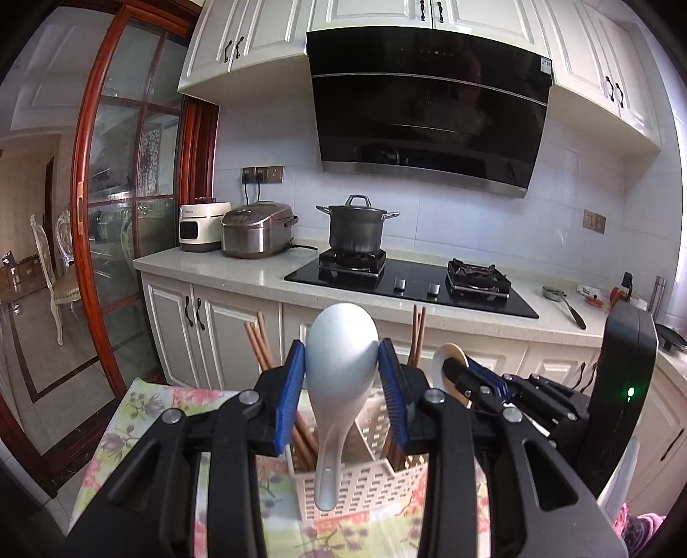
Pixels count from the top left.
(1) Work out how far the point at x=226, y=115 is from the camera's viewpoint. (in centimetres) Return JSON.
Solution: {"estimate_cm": 122.3}
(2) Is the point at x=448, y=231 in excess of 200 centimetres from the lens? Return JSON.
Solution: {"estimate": false}
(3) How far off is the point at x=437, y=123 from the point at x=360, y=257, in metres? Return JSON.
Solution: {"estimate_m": 0.593}
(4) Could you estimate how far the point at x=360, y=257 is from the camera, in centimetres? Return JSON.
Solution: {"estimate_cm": 90.0}
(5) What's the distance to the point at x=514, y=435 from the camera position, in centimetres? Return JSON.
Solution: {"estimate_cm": 5.6}
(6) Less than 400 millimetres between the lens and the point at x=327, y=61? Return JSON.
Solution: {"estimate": false}
